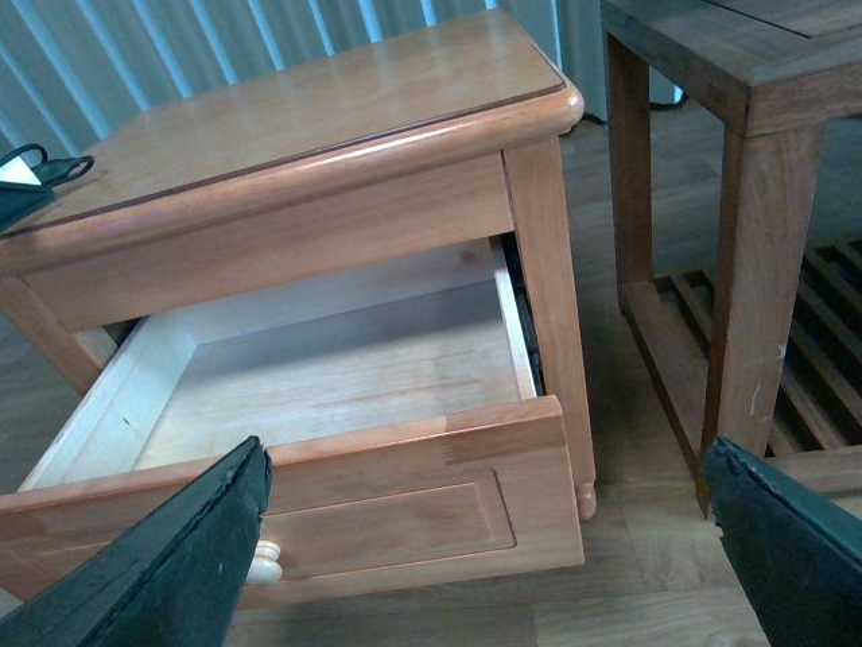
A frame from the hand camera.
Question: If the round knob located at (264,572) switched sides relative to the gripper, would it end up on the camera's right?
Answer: yes

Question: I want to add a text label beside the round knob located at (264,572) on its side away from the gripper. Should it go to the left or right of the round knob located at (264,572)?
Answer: left

